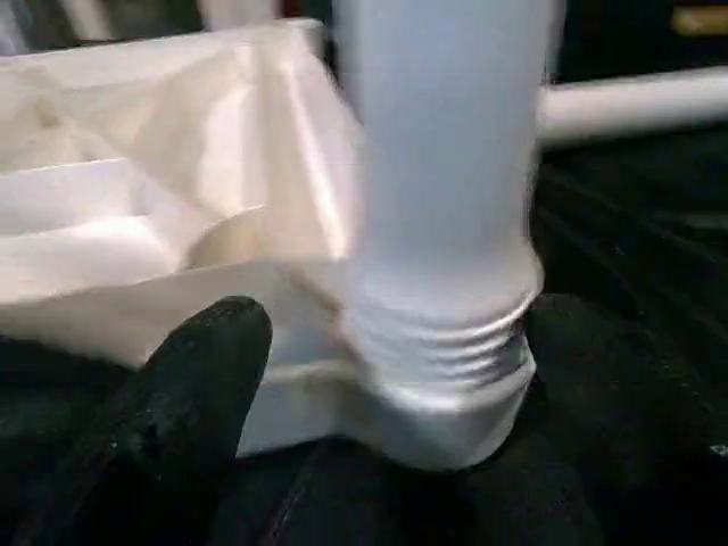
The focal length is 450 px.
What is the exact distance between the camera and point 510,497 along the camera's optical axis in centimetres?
12.7

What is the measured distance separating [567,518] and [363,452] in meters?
0.06

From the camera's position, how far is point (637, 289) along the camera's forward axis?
0.19m

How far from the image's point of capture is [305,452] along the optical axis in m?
0.14

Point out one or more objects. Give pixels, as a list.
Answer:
- upright leg [444, 171]
- tabletop [648, 228]

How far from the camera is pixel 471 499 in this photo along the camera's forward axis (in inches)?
5.01

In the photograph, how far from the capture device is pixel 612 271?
0.670 feet

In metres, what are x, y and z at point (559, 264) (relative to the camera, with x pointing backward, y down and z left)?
(-0.212, -0.006, -0.090)

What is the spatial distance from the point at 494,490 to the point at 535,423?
2.7 cm

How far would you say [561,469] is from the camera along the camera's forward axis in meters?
0.13

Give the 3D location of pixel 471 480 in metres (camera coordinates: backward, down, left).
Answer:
(-0.131, 0.059, -0.031)

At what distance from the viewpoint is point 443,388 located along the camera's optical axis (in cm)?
10.4

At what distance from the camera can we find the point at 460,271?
0.302 ft
